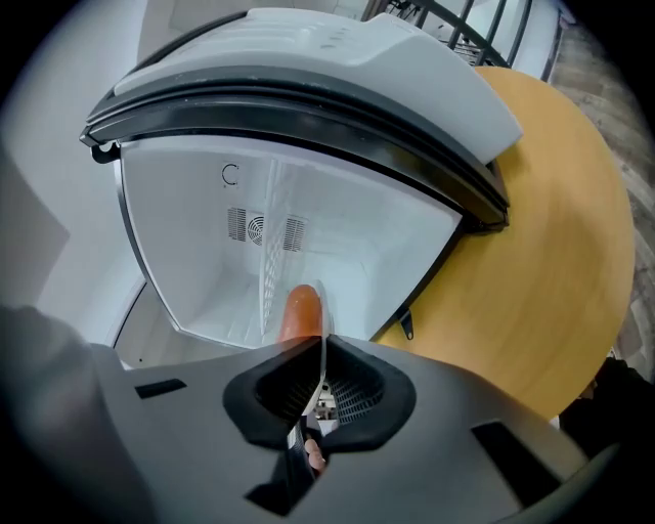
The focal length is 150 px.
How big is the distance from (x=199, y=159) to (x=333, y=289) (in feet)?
1.544

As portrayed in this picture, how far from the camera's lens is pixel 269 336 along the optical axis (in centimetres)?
33.5

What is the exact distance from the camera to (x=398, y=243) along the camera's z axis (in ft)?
0.759

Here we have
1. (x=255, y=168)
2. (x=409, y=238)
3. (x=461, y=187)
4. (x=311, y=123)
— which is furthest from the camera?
(x=255, y=168)

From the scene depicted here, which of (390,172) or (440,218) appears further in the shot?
(440,218)

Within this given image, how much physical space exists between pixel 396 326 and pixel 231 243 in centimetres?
44.6

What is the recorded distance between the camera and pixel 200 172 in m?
0.225

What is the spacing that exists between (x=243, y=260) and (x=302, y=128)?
0.418m

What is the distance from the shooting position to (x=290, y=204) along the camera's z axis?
0.343m

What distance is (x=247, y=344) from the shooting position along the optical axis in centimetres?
30.3

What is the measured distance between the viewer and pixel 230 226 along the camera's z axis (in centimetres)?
35.6

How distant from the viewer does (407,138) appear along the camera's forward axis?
0.072 m

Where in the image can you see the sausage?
(299, 312)

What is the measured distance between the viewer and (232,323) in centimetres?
32.6

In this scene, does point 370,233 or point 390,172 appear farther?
point 370,233

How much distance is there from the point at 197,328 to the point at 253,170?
38.1 centimetres

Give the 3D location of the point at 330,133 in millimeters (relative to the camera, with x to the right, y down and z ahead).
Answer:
(2, -75, 77)

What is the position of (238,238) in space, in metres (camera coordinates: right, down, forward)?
(-0.232, -0.055, 0.376)
